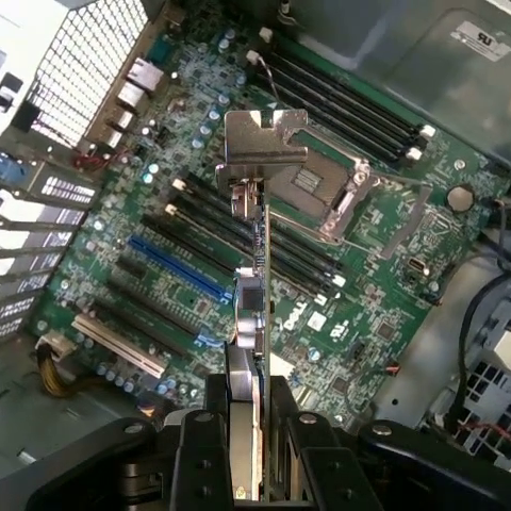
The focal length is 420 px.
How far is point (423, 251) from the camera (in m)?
0.337
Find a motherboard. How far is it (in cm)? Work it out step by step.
Location: (386, 207)
Endpoints: (108, 158), (414, 333)
Size in the image = √((414 − 108)² + (333 − 158)²) = 353 px
Physical size ≈ 28.8 cm
Depth = focal length × physical size ÷ size in the image = 420 × 28.8 ÷ 353 = 34.3 cm
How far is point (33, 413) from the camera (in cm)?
27.9
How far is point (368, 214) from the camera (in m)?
0.339
